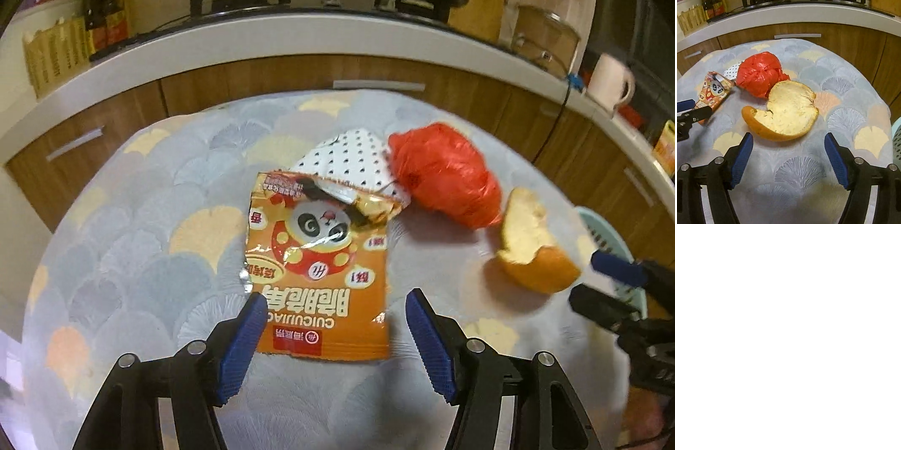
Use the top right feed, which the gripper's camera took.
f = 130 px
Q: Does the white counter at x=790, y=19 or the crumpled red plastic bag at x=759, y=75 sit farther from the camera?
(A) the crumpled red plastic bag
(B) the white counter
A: B
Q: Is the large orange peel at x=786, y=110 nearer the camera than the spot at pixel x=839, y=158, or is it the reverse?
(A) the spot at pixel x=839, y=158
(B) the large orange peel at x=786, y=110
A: A
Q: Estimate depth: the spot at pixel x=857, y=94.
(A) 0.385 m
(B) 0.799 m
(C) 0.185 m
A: C
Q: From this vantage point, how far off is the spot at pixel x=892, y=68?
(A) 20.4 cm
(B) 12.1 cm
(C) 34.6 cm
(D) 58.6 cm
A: C
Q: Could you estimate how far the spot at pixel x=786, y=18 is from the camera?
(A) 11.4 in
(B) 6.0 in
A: A
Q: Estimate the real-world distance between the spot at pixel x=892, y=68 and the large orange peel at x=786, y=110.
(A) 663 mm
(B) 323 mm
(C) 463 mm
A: C
